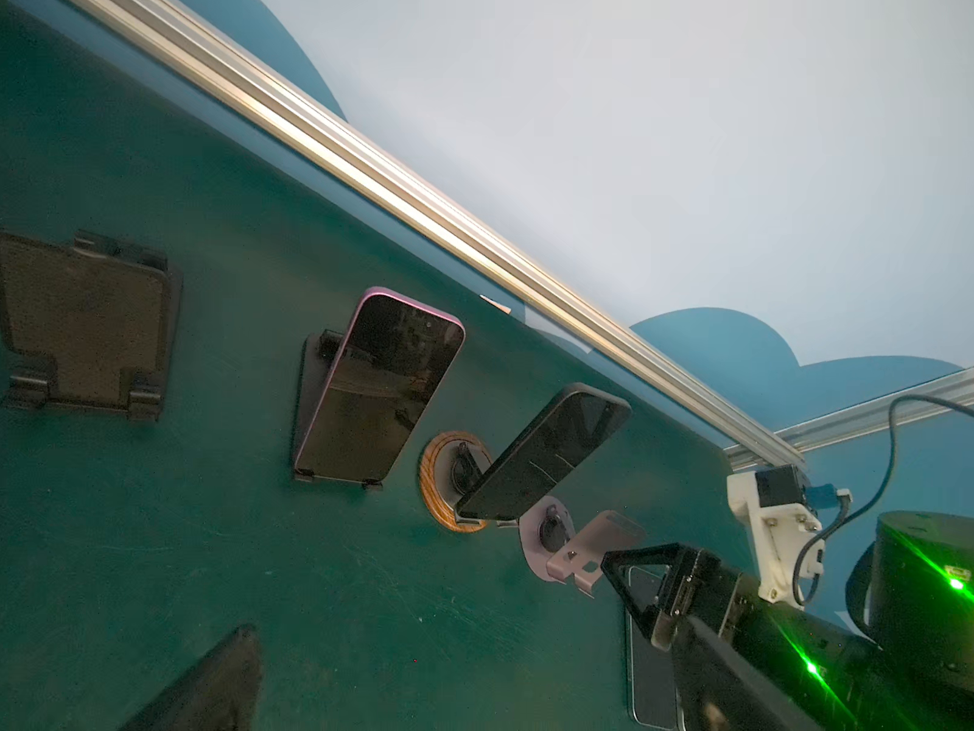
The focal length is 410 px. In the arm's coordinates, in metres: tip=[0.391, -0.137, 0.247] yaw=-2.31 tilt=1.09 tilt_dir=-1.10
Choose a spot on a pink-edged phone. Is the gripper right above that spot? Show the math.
Pink-edged phone: pixel (379, 391)
Where the gripper would land: (258, 651)
Gap right in the picture ≈ 0.025 m
Gap up in the picture ≈ 0.138 m
Picture right, in the arm's axes = (cos(yaw), sin(yaw)) = (cos(-2.31), sin(-2.31)) = (-0.674, -0.739)
Picture up, in the arm's axes = (-sin(yaw), cos(yaw)) = (0.739, -0.674)
Move = gap right · picture right + gap up · picture up = 0.025 · (-0.674, -0.739) + 0.138 · (0.739, -0.674) = (0.085, -0.111) m
New position = tip + move = (0.391, -0.137) + (0.085, -0.111) = (0.476, -0.248) m
Length of the move = √(0.085² + (-0.111)²) = 0.140 m
Lined up (within 0.02 m)? 0.140 ≥ 0.02, so no
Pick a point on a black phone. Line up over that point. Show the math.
Black phone: pixel (546, 455)
Where the gripper would land: (258, 651)
Gap right in the picture ≈ 0.148 m
Gap up in the picture ≈ 0.114 m
Picture right, in the arm's axes = (cos(yaw), sin(yaw)) = (cos(-2.31), sin(-2.31)) = (-0.674, -0.739)
Picture up, in the arm's axes = (-sin(yaw), cos(yaw)) = (0.739, -0.674)
Move = gap right · picture right + gap up · picture up = 0.148 · (-0.674, -0.739) + 0.114 · (0.739, -0.674) = (-0.016, -0.186) m
New position = tip + move = (0.391, -0.137) + (-0.016, -0.186) = (0.375, -0.323) m
Length of the move = √((-0.016)² + (-0.186)²) = 0.187 m
Lined up to begin with (within 0.02 m)? 0.187 ≥ 0.02, so no
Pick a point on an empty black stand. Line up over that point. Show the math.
Empty black stand: pixel (81, 324)
Where the gripper would land: (258, 651)
Gap right in the picture ≈ -0.131 m
Gap up in the picture ≈ 0.143 m
Picture right, in the arm's axes = (cos(yaw), sin(yaw)) = (cos(-2.31), sin(-2.31)) = (-0.674, -0.739)
Picture up, in the arm's axes = (-sin(yaw), cos(yaw)) = (0.739, -0.674)
Move = gap right · picture right + gap up · picture up = -0.131 · (-0.674, -0.739) + 0.143 · (0.739, -0.674) = (0.194, 0.000) m
New position = tip + move = (0.391, -0.137) + (0.194, 0.000) = (0.585, -0.137) m
Length of the move = √(0.194² + 0.000²) = 0.194 m
Lined up to begin with (within 0.02 m)? 0.194 ≥ 0.02, so no
